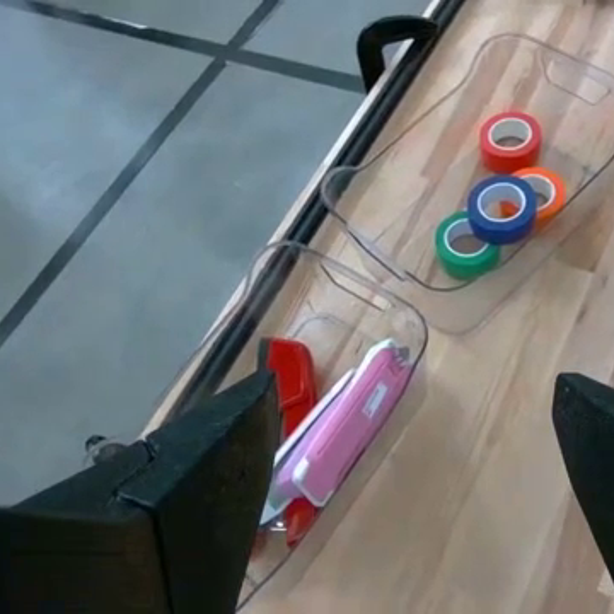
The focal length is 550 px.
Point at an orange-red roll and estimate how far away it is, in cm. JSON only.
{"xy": [510, 127], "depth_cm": 57.4}
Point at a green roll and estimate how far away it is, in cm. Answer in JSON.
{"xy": [469, 256], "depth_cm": 50.5}
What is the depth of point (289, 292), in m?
0.562
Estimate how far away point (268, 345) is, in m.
0.481
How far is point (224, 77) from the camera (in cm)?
213.1
